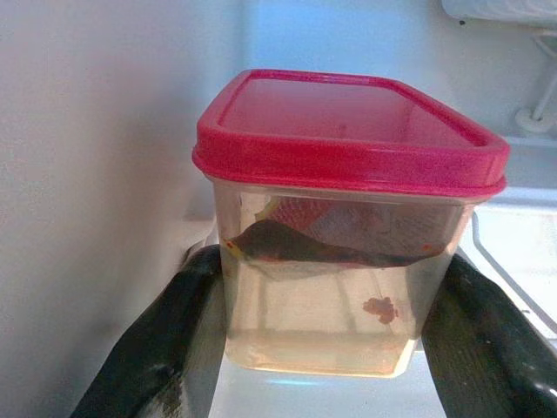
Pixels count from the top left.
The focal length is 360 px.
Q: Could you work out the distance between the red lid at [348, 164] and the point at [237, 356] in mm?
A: 64 millimetres
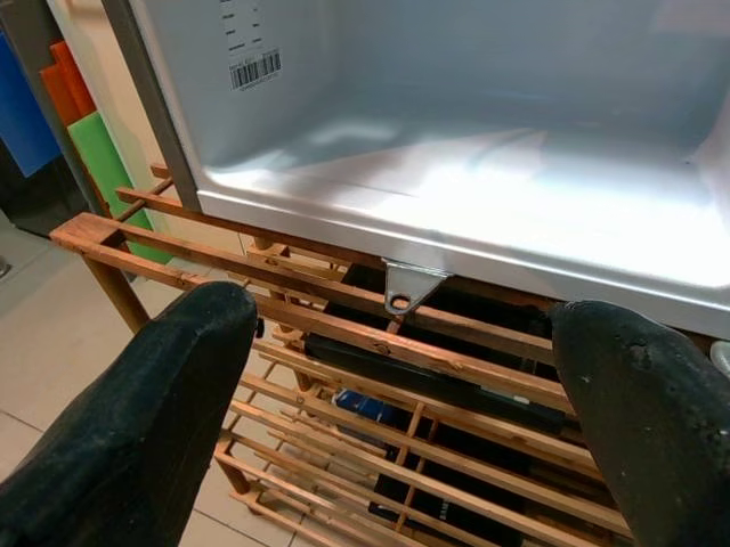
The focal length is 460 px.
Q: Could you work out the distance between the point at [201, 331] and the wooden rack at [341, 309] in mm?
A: 245 millimetres
